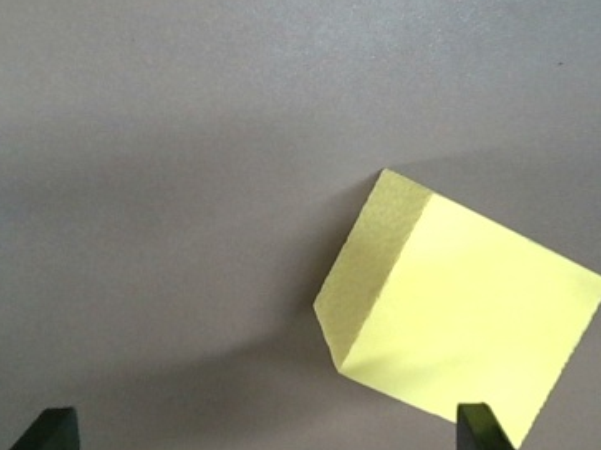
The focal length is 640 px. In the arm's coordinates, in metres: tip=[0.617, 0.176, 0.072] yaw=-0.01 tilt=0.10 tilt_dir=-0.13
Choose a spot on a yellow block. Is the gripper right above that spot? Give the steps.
Yellow block: pixel (447, 310)
Going straight down, the gripper lands at: (262, 311)
Offset right in the image ≈ 0.053 m
Offset up in the image ≈ 0.019 m
Image right, in the arm's axes = (cos(yaw), sin(yaw)) = (cos(-0.01), sin(-0.01)) = (1.000, -0.010)
Image up, in the arm's axes = (-sin(yaw), cos(yaw)) = (0.010, 1.000)
Move = offset right × image right + offset up × image up = 0.053 × (1.000, -0.010) + 0.019 × (0.010, 1.000) = (0.053, 0.018) m
New position = tip + move = (0.617, 0.176) + (0.053, 0.018) = (0.670, 0.194) m
Length of the move = √(0.053² + 0.018²) = 0.056 m
Lined up (within 0.02 m)? 0.056 ≥ 0.02, so no
